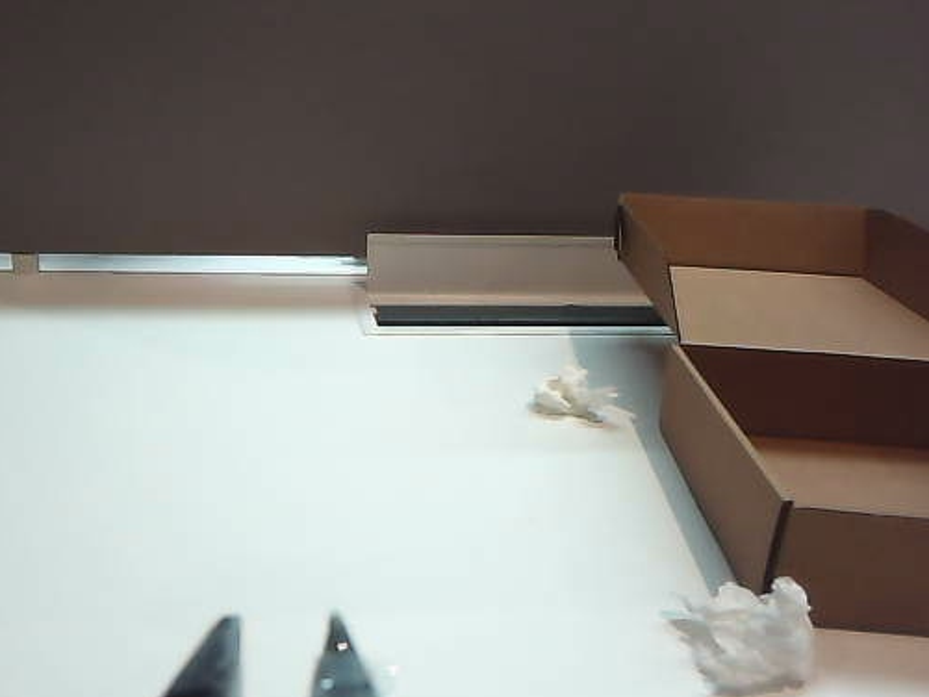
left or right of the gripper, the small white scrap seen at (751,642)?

right

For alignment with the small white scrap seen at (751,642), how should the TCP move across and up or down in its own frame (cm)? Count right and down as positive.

[16.7, 21.1]

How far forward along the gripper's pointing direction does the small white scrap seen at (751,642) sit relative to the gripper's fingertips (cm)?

17.7

